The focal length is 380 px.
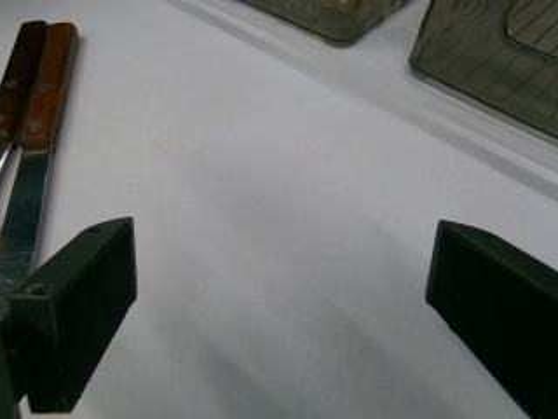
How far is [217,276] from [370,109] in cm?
11.0

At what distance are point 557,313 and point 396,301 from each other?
64 millimetres

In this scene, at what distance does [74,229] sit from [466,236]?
0.432 feet

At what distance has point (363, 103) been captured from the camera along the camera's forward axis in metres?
0.186

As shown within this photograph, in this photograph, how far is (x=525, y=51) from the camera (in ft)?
0.524

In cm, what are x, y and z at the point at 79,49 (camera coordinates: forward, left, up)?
(21.2, 11.7, 9.4)

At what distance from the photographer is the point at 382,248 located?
140mm

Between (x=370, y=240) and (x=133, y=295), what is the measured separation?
0.288 feet

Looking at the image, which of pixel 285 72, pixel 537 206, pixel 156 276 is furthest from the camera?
pixel 285 72

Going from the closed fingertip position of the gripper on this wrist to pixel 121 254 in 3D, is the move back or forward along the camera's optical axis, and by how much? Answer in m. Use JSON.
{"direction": "back", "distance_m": 0.032}

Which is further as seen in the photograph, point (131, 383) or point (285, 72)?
point (285, 72)

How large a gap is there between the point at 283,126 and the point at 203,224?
6.3cm

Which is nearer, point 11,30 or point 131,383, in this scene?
point 131,383

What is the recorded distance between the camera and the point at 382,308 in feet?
0.417

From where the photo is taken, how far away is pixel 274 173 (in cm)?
15.9

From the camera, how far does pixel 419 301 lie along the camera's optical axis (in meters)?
0.129

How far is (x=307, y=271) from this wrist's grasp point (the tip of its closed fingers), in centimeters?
2.8

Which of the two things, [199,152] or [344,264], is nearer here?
[344,264]

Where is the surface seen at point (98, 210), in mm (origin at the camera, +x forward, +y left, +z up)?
(146, 72, 0)

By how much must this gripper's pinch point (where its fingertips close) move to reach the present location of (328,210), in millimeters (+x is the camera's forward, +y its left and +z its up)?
(37, -21, 6)

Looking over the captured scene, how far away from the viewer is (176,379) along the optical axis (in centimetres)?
11.1

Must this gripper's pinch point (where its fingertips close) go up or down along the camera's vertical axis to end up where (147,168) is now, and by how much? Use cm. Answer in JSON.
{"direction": "up", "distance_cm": 2.4}

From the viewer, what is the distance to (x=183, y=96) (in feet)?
0.614

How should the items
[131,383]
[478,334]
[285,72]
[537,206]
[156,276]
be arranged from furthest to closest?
1. [285,72]
2. [537,206]
3. [156,276]
4. [131,383]
5. [478,334]

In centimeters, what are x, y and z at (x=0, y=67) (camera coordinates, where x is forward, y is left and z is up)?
(20.1, 15.9, 8.1)

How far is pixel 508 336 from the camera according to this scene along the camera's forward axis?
7.7cm

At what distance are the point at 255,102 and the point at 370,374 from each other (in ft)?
0.425
